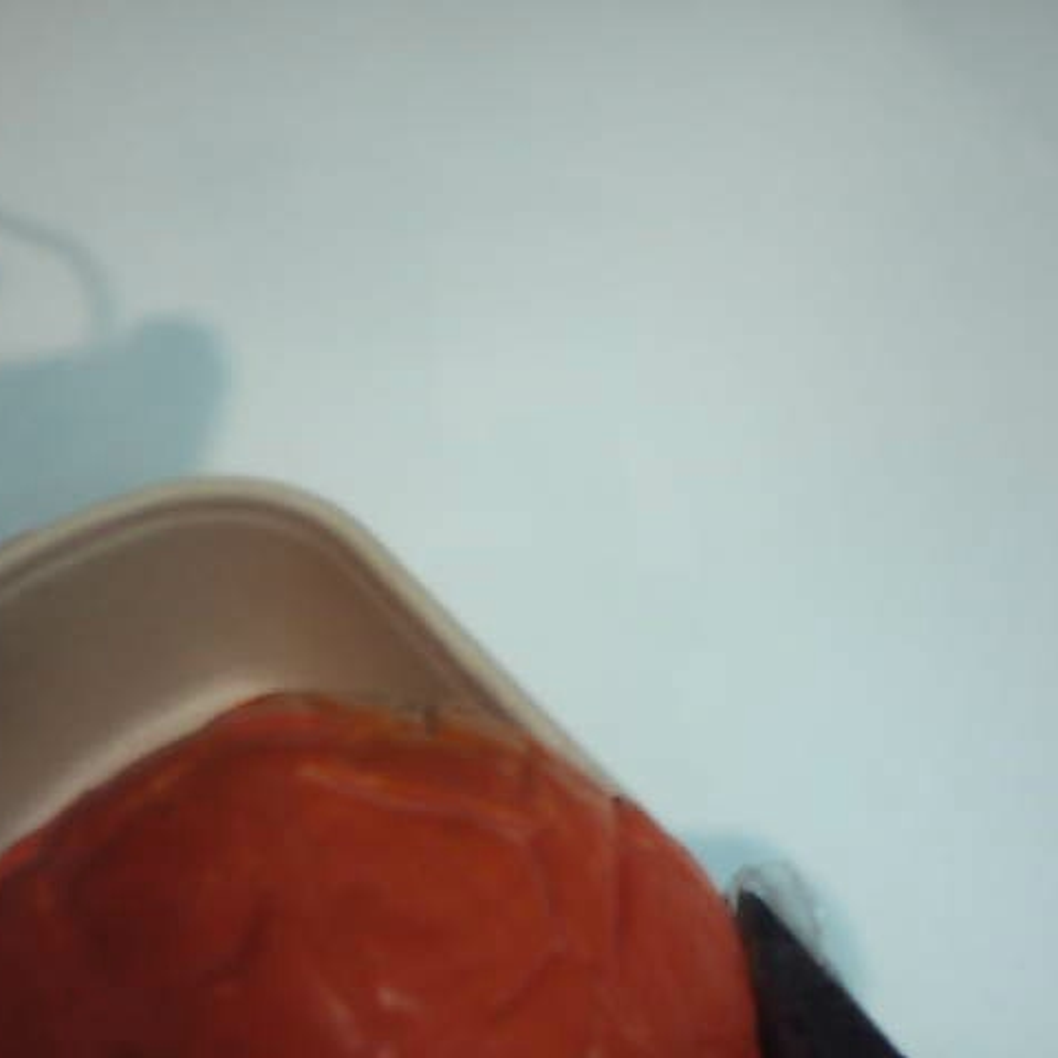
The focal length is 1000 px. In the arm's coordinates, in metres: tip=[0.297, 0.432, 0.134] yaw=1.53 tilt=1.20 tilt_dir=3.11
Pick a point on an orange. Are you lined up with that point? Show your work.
Orange: at (327, 904)
Where the gripper would land if it went straight down: (379, 915)
Error right in the picture ≈ 0.000 m
Error up in the picture ≈ -0.008 m
Picture right, in the arm's axes = (cos(yaw), sin(yaw)) = (cos(1.53), sin(1.53)) = (0.041, 0.999)
Picture up, in the arm's axes = (-sin(yaw), cos(yaw)) = (-0.999, 0.041)
Move = error right × picture right + error up × picture up = 0.000 × (0.041, 0.999) + (-0.008) × (-0.999, 0.041) = (0.008, 0.000) m
Target = tip + move = (0.297, 0.432) + (0.008, 0.000) = (0.305, 0.432) m
Distance to move = √(0.008² + 0.000²) = 0.008 m
Lined up (within 0.02 m)? 0.008 < 0.02, so yes
